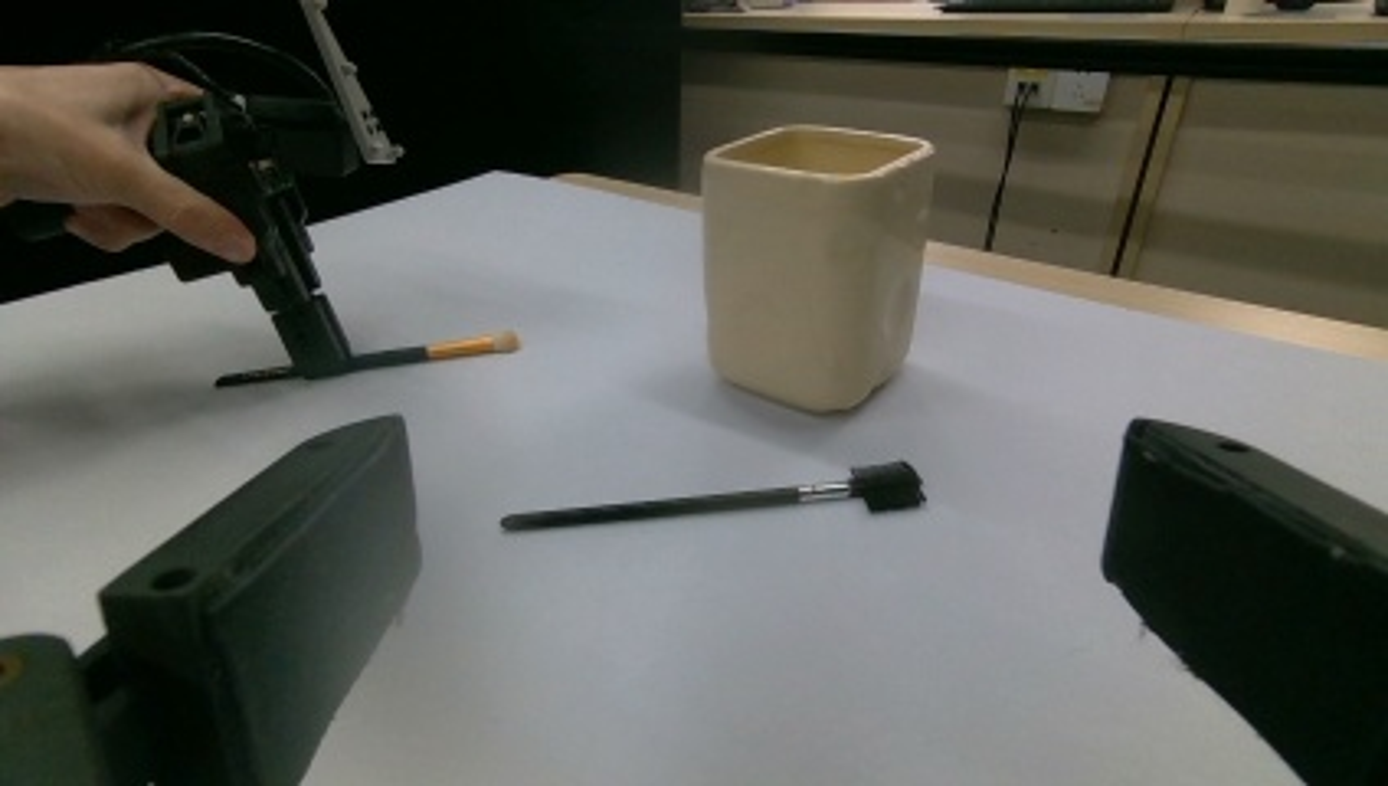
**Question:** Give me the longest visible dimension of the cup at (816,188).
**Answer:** 13.9 cm

